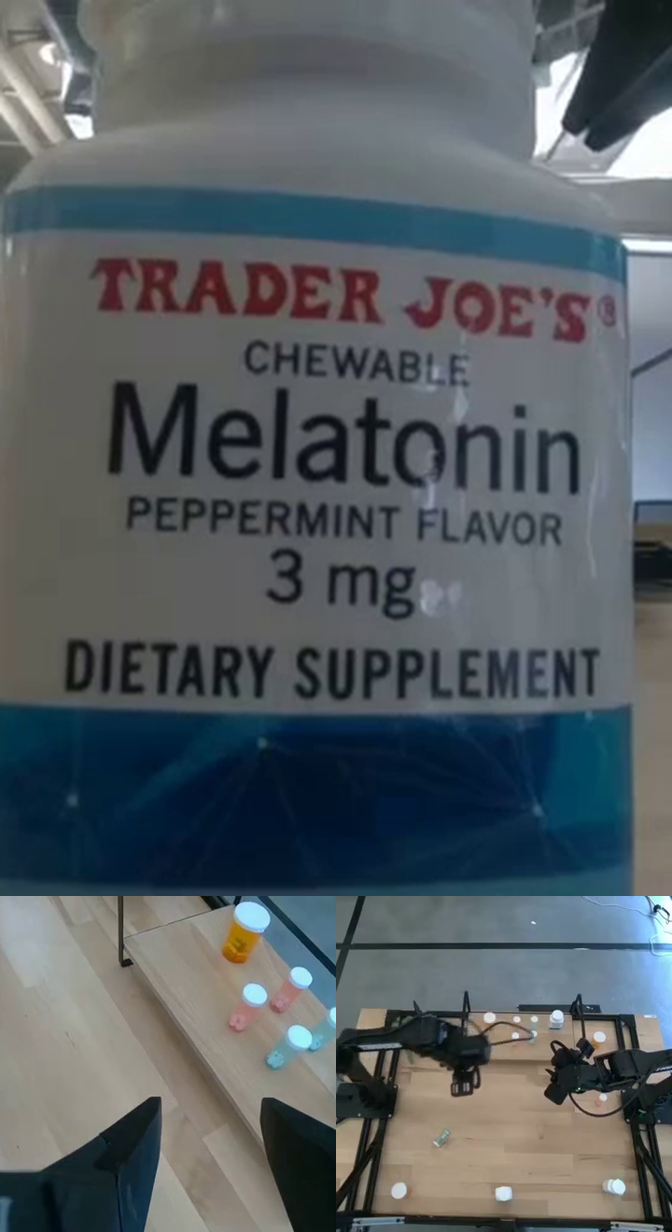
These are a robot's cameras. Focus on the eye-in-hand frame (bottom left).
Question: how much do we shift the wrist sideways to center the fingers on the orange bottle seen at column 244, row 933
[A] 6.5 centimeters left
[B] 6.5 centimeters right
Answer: [B] 6.5 centimeters right

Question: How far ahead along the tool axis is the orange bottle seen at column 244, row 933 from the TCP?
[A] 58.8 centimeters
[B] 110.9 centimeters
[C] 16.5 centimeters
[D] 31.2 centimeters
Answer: [D] 31.2 centimeters

